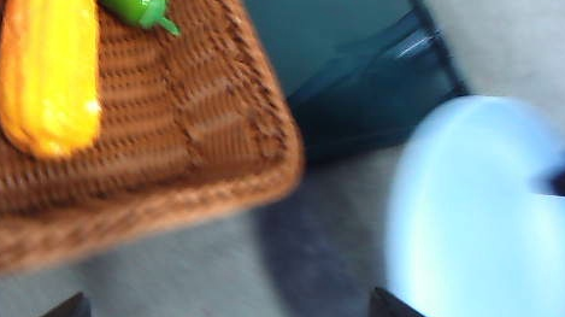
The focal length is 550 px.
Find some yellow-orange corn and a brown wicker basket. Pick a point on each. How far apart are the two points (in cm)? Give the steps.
Yellow-orange corn: pixel (47, 104), depth ~ 25.5 cm
Brown wicker basket: pixel (200, 144), depth ~ 33.6 cm
Gap across the image ~ 6.8 cm
Depth gap = 33.6 - 25.5 = 8.1 cm
Straight-line distance = sqrt(gap across the image**2 + depth gap**2) = sqrt(6.8**2 + 8.1**2) = 10.6 cm
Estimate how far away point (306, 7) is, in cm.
46.4
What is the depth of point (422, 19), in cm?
54.3
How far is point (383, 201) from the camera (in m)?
0.42
